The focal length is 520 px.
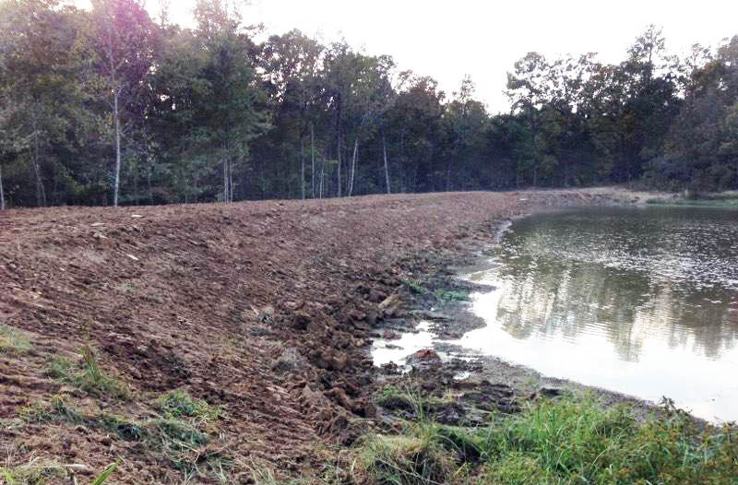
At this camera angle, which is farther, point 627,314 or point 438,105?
point 438,105

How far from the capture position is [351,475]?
12.7 feet

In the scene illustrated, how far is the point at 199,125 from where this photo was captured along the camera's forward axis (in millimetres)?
25812

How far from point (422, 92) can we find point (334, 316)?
50.0 meters

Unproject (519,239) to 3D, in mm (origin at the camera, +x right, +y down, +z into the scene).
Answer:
(6807, -146, 23562)

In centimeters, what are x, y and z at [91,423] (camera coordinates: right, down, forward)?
(-182, 119, 342)

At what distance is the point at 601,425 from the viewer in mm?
4738

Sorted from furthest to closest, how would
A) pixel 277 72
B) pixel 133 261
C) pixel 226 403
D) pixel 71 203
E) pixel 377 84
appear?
pixel 377 84
pixel 277 72
pixel 71 203
pixel 133 261
pixel 226 403

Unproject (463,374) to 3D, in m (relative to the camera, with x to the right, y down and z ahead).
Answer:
(1.29, 1.80, 7.11)

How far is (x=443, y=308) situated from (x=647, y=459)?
22.6 feet

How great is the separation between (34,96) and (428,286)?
13.8 metres

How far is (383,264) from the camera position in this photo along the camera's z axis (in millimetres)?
13719

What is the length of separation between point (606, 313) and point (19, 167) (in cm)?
2143

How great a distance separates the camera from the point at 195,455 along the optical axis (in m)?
3.58

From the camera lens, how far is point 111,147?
22.4 m

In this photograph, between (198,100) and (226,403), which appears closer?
(226,403)

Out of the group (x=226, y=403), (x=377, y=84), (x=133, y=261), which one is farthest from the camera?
(x=377, y=84)

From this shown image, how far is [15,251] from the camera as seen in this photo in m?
6.20

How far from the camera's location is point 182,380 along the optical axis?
4.70 metres

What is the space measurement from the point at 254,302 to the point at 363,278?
4070 mm

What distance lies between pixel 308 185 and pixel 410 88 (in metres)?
18.4

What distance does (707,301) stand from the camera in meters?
11.7

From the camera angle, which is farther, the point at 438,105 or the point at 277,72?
the point at 438,105
